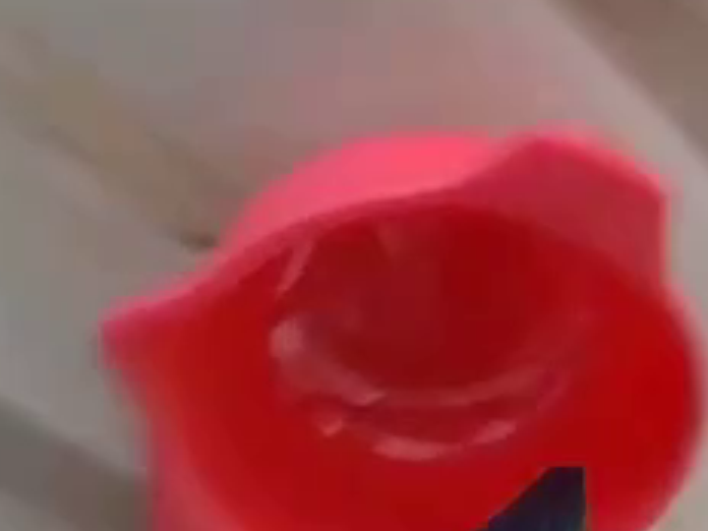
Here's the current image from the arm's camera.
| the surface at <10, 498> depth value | 15.3cm |
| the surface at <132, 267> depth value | 13.7cm |
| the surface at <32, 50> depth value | 12.6cm |
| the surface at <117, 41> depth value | 12.5cm |
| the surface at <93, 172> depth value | 13.2cm |
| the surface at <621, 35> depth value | 12.3cm |
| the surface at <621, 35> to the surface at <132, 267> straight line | 6.9cm |
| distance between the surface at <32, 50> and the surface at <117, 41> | 0.9cm |
